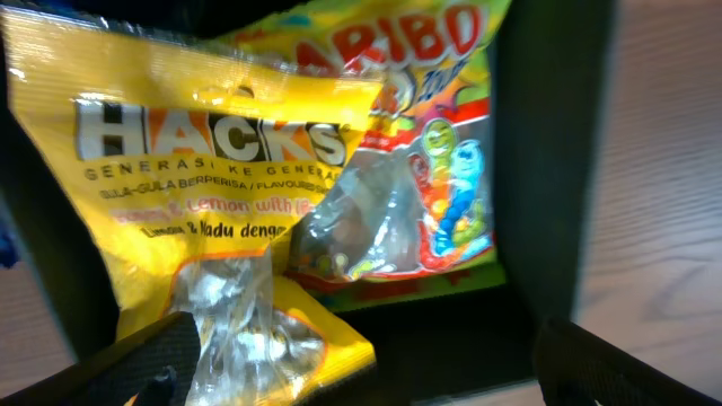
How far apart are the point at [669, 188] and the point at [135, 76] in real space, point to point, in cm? 30.6cm or so.
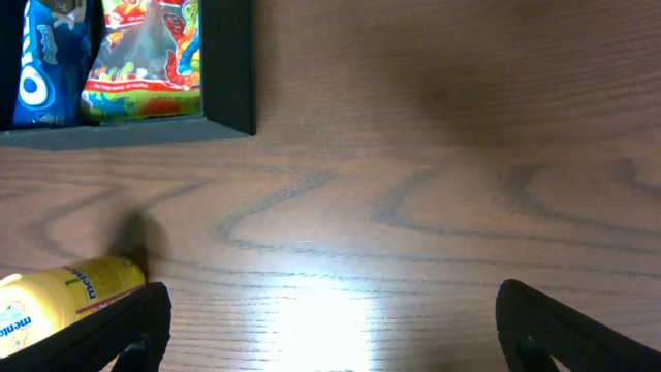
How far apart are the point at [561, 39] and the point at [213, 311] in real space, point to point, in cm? 35.2cm or so.
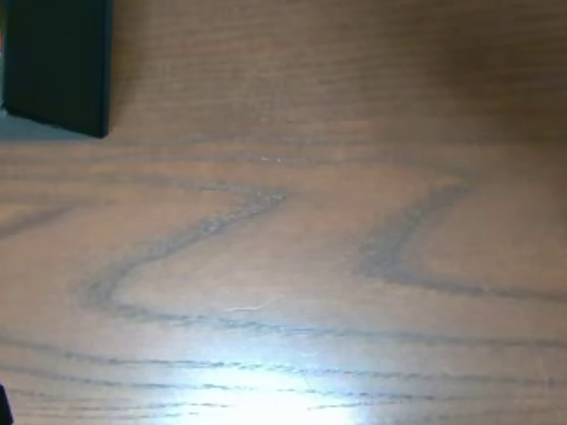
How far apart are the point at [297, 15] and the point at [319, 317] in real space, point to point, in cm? 14.3cm or so.
